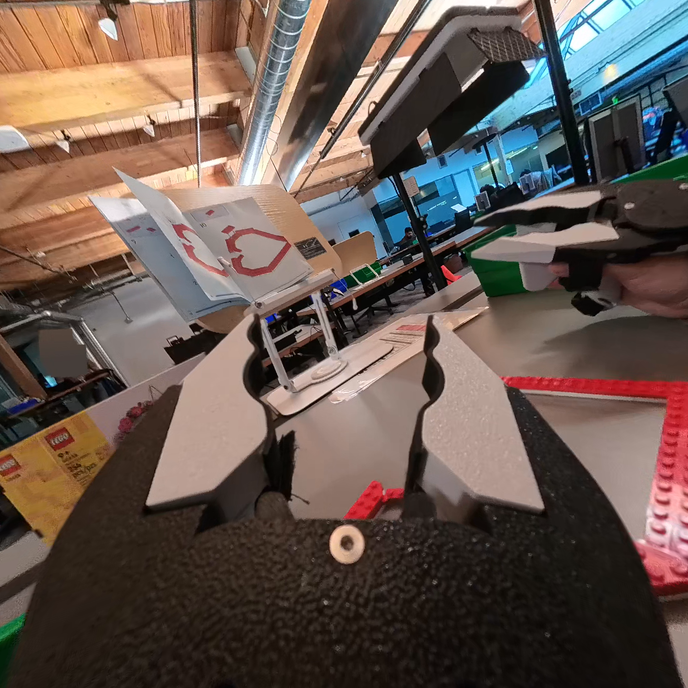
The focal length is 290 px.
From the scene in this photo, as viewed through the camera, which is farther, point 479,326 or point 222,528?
point 479,326

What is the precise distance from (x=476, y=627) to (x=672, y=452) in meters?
0.19

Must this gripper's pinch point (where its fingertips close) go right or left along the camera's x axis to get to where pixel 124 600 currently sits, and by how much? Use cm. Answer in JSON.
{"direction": "left", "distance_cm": 3.5}

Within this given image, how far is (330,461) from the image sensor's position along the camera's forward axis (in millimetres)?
286

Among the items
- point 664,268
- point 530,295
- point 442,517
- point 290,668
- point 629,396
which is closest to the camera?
point 290,668

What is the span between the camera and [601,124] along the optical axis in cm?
135.4

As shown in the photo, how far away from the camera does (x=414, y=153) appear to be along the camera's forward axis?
0.73m

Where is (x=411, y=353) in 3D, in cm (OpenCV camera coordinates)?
(10.6, 1.4, 45.6)

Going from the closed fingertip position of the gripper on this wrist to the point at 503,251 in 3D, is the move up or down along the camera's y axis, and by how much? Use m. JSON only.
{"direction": "up", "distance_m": 0.067}

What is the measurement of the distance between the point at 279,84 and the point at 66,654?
3.51m

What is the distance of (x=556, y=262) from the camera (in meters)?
0.24

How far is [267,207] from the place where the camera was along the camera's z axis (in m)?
0.54

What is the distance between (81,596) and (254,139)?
417.5cm

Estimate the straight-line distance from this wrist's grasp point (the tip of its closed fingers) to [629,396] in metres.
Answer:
0.21

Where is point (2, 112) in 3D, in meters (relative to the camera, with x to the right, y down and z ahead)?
(-2.718, -1.840, 2.296)

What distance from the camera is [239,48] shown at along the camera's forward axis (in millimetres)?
3022

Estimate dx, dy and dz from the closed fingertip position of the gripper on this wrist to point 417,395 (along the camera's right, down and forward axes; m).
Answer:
(0.085, 0.074, 0.179)

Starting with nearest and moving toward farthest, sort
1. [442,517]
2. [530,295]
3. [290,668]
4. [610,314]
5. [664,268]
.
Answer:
[290,668] < [442,517] < [664,268] < [610,314] < [530,295]

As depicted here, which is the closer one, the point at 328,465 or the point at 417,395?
the point at 328,465

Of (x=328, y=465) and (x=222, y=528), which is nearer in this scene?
(x=222, y=528)

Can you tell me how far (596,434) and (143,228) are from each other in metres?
0.47

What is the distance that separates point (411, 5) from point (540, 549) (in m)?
5.26

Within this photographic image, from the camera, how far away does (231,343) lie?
10.8cm

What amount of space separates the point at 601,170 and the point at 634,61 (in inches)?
239.15

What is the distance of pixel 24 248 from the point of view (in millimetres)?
4162

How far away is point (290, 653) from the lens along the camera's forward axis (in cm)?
3.9

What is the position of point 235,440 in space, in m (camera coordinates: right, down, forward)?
(-0.027, 0.024, 0.072)
